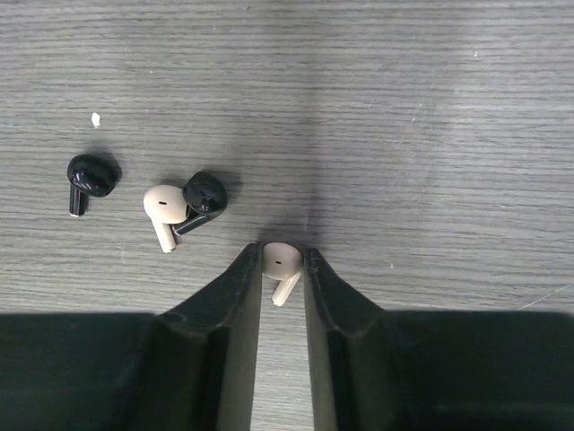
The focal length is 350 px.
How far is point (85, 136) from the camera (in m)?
0.139
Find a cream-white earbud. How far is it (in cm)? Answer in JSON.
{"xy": [282, 258], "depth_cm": 14.6}
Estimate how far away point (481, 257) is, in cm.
14.2
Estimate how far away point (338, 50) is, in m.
0.118
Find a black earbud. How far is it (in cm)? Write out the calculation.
Location: (204, 192)
Opposite edges: (186, 201), (223, 212)
Size in the image = sqrt((223 - 186)**2 + (212 - 201)**2) = 39 px
Real size ~ 1.5 cm
Depth = focal length * real size / size in the image = 350 * 1.5 / 39 = 13.5 cm
